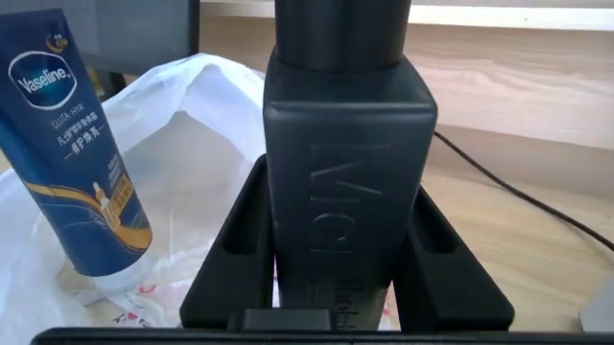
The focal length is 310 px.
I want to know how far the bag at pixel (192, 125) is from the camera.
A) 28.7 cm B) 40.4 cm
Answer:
A)
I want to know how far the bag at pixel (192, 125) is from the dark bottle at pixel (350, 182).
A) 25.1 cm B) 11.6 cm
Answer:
A)
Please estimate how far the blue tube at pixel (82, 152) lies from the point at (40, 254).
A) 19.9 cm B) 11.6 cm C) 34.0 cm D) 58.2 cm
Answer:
B)
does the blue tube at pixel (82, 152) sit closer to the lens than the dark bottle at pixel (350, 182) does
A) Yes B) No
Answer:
B)
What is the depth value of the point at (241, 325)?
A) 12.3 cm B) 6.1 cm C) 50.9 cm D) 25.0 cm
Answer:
B)
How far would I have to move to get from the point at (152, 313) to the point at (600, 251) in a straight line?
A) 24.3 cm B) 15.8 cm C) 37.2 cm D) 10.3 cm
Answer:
C)
